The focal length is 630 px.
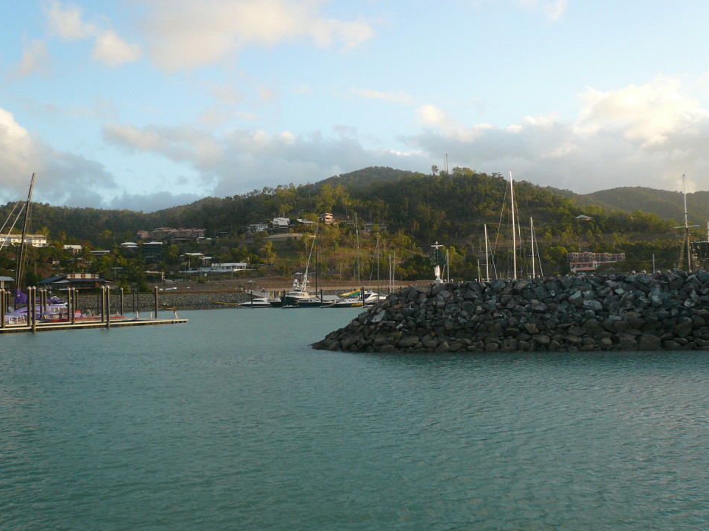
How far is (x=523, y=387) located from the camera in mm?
18317

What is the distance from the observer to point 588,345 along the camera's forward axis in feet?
85.0

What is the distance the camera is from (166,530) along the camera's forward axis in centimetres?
841

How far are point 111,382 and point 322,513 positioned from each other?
1540 cm

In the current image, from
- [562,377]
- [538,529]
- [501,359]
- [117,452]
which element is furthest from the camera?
[501,359]

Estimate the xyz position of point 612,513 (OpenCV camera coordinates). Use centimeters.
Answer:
(352, 340, 862)

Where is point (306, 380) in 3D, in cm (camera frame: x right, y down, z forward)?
(-159, 384, 2104)

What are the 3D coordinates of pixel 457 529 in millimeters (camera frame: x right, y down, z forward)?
(1355, 3470, 8297)

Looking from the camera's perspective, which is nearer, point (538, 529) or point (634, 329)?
point (538, 529)

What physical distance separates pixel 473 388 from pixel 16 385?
1534 cm

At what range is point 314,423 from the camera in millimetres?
14512

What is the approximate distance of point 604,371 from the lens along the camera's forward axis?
2096 centimetres

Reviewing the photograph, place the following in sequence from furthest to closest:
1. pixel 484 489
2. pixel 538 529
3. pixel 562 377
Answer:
pixel 562 377 → pixel 484 489 → pixel 538 529

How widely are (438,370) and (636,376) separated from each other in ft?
21.1

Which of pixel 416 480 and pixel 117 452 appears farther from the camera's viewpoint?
pixel 117 452

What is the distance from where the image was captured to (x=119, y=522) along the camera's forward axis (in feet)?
28.8

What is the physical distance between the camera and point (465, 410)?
15.5 meters

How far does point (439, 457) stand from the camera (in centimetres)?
1157

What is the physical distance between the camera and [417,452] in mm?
11891

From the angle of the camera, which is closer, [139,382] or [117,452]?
[117,452]

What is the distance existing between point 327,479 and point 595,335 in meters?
19.1

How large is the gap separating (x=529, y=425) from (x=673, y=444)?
2.86 m

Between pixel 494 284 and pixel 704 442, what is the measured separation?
17809mm
